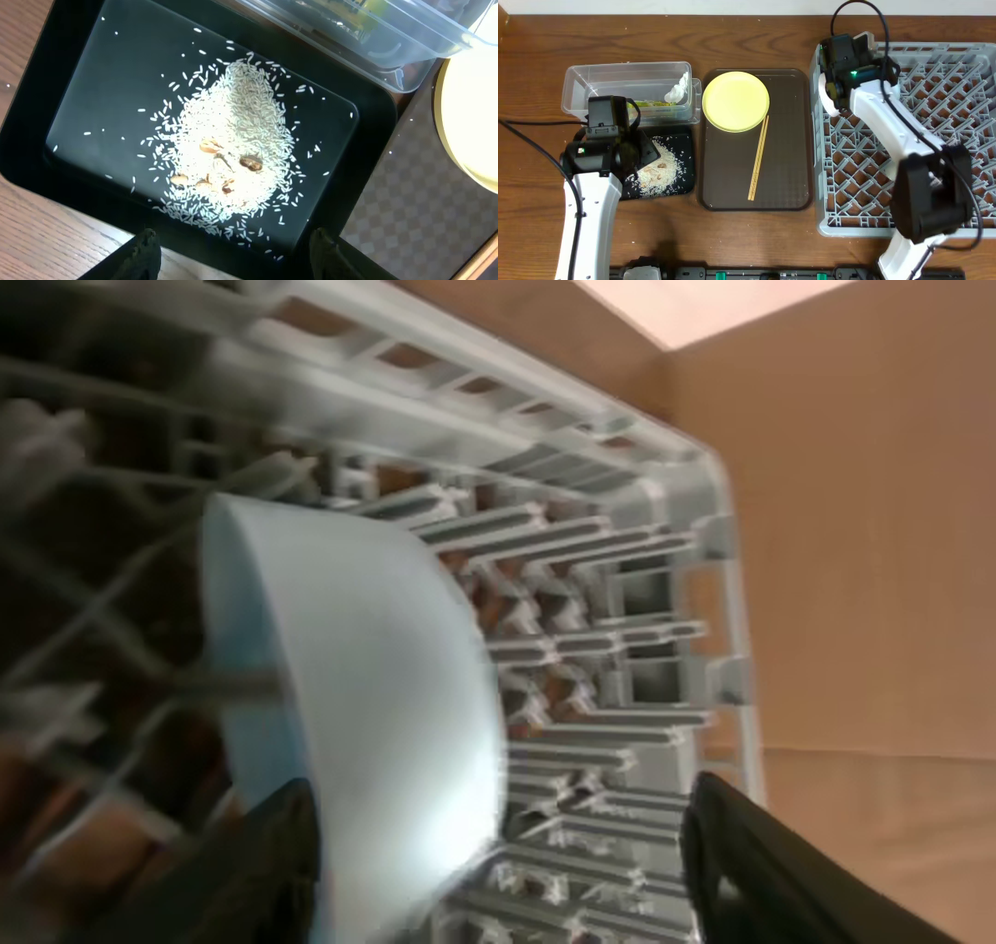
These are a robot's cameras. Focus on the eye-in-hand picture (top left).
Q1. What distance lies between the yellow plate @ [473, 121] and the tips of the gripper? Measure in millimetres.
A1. 287 mm

